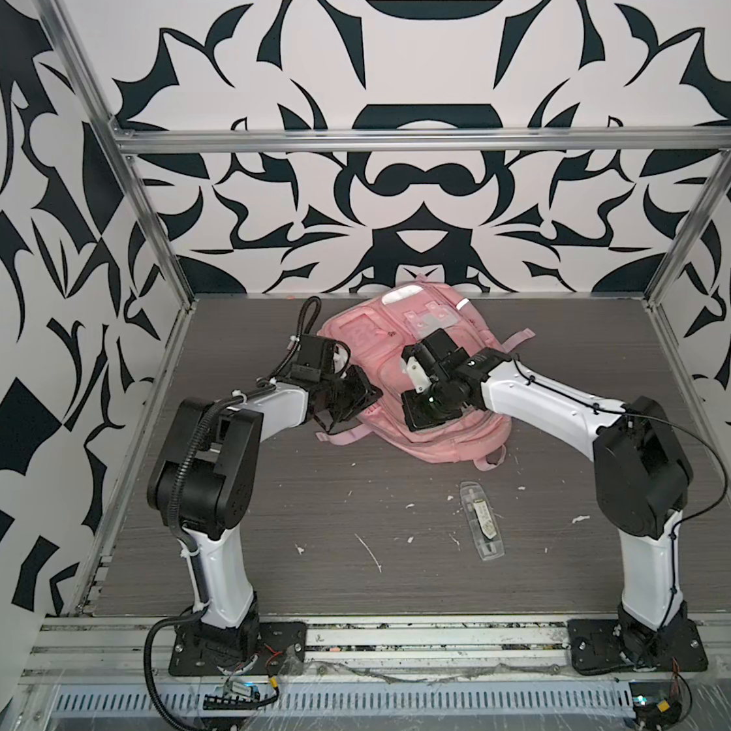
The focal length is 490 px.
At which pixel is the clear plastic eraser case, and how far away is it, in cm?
(482, 519), 86.9 cm
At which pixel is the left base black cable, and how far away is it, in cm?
(185, 617), 62.5 cm
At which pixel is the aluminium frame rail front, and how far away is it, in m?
(87, 649), 0.767 m
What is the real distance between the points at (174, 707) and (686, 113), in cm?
131.9
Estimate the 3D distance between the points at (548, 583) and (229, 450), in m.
0.596
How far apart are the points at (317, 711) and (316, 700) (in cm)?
1.3
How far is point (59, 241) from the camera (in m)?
0.826
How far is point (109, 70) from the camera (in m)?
0.871
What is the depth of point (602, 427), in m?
0.535
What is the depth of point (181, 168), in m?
1.025
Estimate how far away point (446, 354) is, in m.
0.746
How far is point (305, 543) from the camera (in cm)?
85.7
